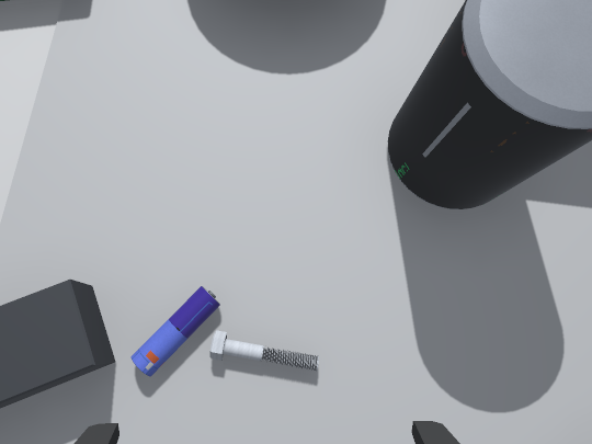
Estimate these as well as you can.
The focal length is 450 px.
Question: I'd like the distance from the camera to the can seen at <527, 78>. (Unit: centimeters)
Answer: 16.1

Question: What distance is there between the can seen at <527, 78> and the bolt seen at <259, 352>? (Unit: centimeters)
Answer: 16.5

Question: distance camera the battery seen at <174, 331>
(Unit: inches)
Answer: 8.8

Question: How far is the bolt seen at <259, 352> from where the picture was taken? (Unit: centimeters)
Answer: 22.7

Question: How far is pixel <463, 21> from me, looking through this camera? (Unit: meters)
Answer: 0.169

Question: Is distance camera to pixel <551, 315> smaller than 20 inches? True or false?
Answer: True.

